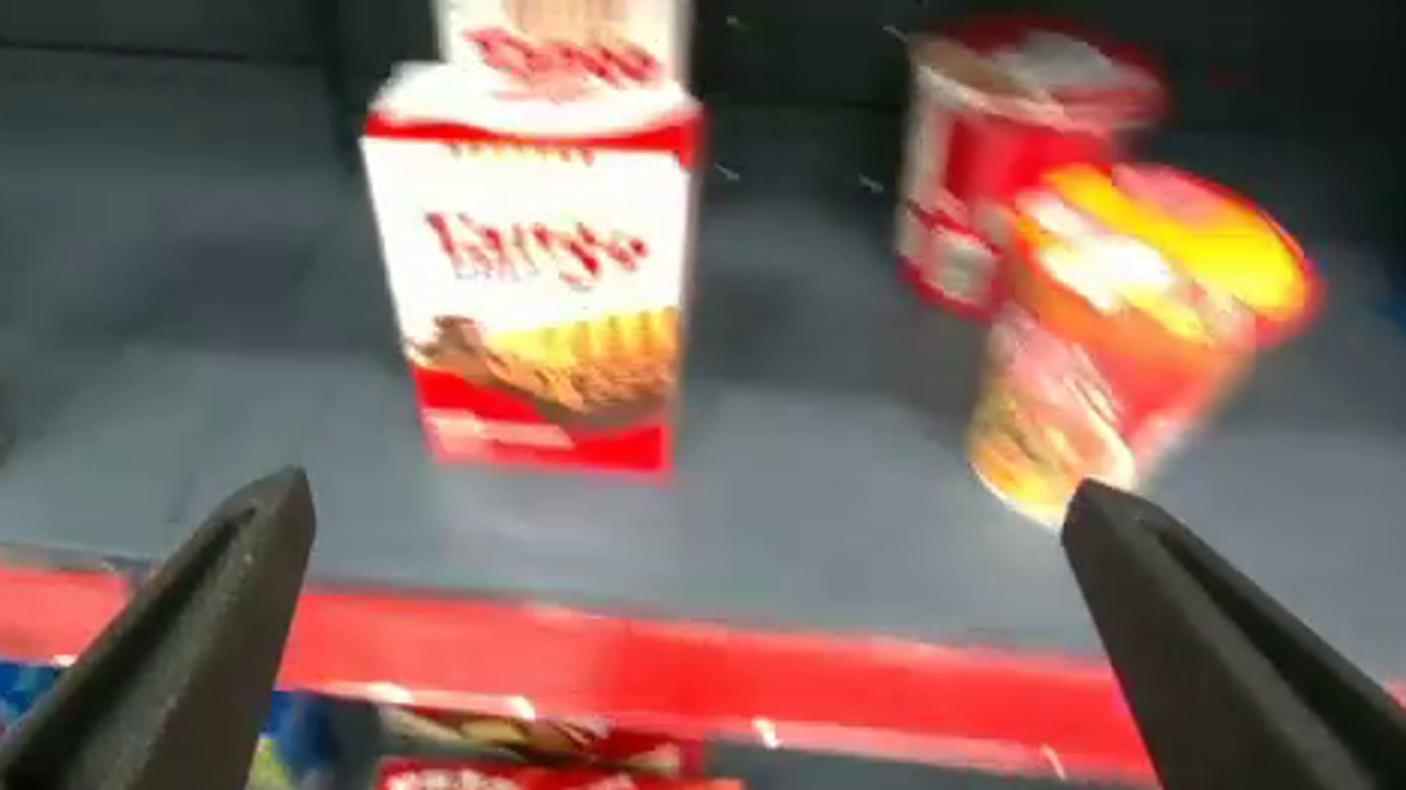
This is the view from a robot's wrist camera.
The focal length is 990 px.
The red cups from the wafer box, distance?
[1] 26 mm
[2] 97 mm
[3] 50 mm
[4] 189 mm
[4]

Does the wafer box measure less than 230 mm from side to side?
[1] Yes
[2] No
[1]

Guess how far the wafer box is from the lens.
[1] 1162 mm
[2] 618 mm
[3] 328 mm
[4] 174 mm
[3]

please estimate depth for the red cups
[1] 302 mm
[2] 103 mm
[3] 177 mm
[1]

